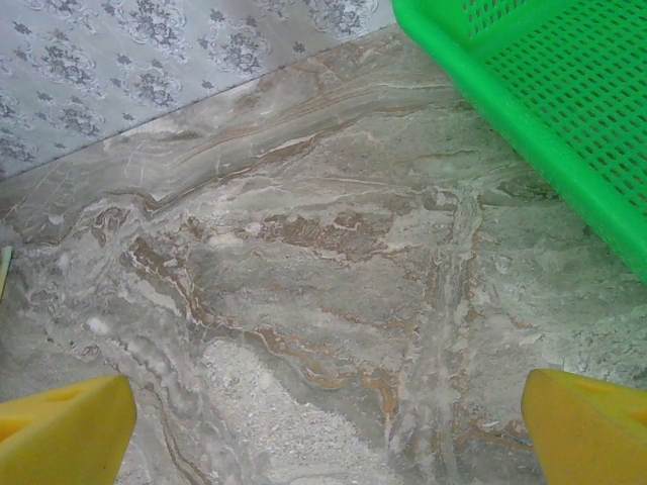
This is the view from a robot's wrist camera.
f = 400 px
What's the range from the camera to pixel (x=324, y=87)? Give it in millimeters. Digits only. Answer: 401
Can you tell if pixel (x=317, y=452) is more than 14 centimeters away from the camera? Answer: Yes
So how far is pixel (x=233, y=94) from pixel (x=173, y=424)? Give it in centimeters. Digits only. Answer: 34.4
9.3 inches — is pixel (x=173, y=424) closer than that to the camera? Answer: No
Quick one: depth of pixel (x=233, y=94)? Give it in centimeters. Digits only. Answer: 44.9
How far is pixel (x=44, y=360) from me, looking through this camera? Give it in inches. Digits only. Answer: 15.6
